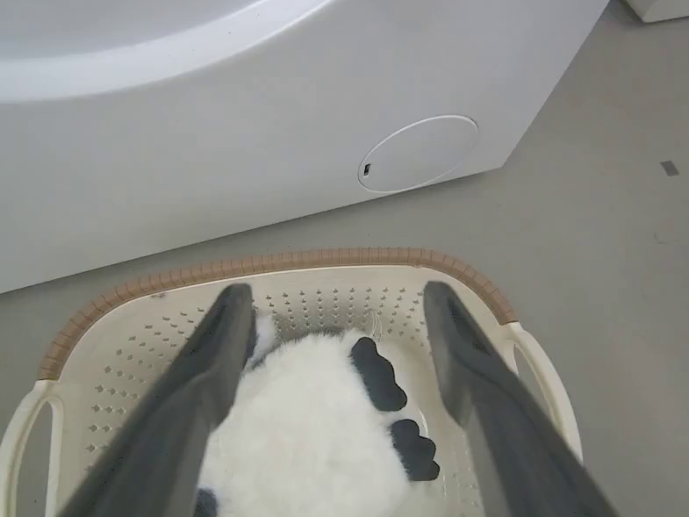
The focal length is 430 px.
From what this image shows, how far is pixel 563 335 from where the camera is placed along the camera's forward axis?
1.384 ft

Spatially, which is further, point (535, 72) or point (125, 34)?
point (535, 72)

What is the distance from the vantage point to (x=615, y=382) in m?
0.40

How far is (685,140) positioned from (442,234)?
13.57 inches

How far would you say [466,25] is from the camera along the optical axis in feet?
0.88

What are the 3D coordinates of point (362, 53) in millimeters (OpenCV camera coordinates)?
(10, -125, 265)

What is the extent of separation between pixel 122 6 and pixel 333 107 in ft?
0.45

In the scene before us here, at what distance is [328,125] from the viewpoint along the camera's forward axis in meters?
0.32

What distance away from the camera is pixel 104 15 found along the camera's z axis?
220mm

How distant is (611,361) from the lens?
0.41 metres

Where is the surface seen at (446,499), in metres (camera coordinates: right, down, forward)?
(0.085, 0.202, 0.352)

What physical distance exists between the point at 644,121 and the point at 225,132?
0.52 metres

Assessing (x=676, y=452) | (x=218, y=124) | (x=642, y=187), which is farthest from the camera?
(x=642, y=187)

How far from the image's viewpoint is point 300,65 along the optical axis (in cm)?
25.9

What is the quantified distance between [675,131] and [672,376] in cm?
31.3

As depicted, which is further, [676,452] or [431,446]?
[676,452]

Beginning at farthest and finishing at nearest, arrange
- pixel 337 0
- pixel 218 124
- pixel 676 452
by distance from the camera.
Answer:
pixel 676 452
pixel 218 124
pixel 337 0

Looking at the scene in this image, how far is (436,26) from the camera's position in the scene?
0.857ft

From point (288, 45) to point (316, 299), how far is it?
6.78 inches

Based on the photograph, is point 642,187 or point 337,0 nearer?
point 337,0

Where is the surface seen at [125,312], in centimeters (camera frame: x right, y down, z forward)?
(-14.5, 3.6, 28.4)

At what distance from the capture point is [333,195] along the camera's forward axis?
41.6 centimetres

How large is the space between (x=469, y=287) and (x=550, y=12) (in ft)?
0.61
